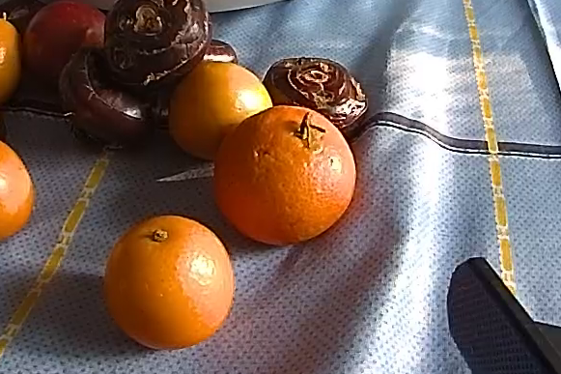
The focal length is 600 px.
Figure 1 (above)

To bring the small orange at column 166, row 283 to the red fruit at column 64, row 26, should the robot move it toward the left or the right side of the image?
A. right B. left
B. left
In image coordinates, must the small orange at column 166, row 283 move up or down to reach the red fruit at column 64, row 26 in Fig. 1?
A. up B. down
A. up
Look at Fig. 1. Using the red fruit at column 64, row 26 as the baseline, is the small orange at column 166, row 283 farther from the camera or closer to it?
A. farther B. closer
B. closer
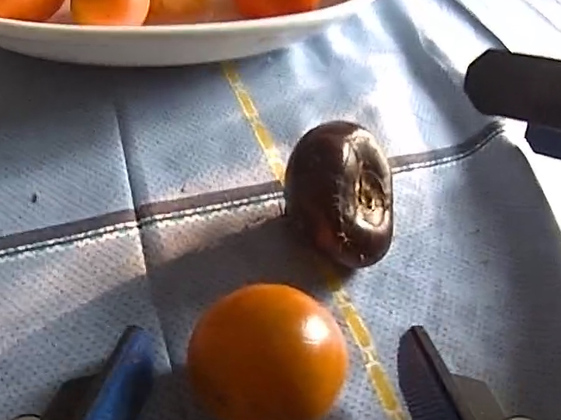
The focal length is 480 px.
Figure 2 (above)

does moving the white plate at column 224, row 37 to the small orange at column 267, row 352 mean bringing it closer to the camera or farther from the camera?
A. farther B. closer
B. closer
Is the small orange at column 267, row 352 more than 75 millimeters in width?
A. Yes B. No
B. No
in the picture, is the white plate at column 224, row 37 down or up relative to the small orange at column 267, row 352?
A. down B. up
B. up
